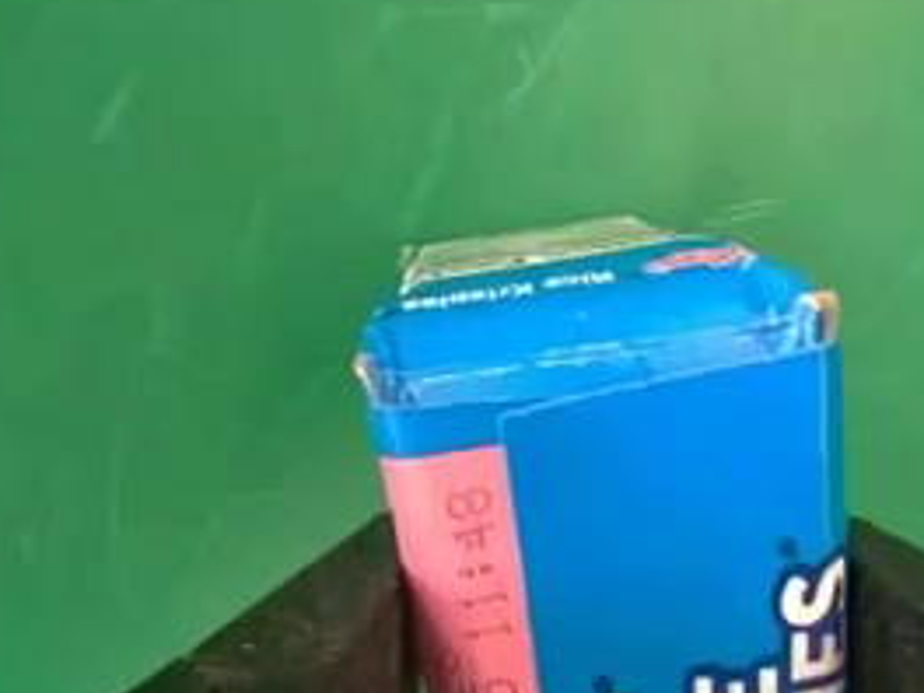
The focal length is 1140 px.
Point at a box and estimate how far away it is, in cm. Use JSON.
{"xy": [596, 355], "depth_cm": 8.4}
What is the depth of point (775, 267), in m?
0.089
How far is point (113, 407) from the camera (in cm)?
20.9
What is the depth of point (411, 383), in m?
0.085
